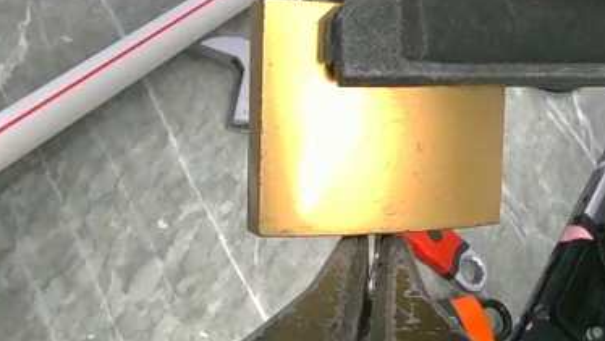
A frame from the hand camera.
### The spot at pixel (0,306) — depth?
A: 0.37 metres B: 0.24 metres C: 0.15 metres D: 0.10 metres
A

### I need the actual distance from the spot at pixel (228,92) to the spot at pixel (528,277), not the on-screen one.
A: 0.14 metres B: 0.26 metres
B

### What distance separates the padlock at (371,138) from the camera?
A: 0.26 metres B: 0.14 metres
B

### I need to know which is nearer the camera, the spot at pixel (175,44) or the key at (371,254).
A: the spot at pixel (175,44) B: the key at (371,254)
B

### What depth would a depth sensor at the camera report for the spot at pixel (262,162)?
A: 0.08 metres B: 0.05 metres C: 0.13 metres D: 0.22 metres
C

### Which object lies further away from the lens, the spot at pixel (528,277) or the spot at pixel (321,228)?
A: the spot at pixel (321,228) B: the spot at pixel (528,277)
B

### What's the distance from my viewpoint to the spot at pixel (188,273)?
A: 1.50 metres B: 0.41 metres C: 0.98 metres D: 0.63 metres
B

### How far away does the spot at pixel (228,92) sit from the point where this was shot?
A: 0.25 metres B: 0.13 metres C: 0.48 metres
C

